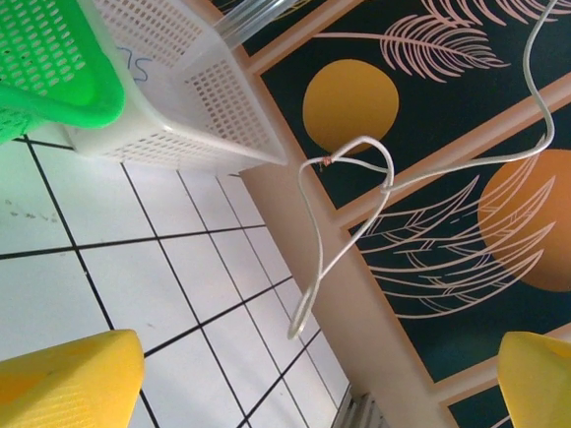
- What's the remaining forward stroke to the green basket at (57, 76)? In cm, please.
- 23.9 cm
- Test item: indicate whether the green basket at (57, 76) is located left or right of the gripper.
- left
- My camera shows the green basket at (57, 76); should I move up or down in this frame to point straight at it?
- up
